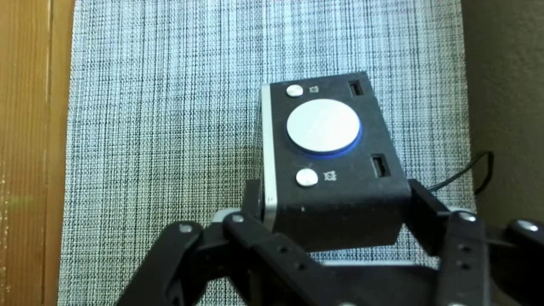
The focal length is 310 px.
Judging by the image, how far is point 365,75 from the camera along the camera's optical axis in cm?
18.3

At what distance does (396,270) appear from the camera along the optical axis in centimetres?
9.3

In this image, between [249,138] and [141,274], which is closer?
[141,274]

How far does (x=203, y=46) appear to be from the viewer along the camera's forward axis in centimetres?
26.2

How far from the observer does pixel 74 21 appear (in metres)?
0.276

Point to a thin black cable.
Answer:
(459, 174)

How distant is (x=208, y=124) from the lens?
0.834 ft

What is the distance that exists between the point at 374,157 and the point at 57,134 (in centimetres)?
26.3

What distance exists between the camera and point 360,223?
5.76 inches

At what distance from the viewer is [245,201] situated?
0.446 feet

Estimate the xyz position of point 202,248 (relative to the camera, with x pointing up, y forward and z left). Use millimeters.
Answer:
(-33, 110, 25)

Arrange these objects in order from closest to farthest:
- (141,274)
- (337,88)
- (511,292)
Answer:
(141,274), (511,292), (337,88)

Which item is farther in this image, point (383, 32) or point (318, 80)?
point (383, 32)

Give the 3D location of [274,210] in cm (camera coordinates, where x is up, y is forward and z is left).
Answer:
(-2.5, 13.9, 0.0)

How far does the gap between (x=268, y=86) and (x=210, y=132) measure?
86mm

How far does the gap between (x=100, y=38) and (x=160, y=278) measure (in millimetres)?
259

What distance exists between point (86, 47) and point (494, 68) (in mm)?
329

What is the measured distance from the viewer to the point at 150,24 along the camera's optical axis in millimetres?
269
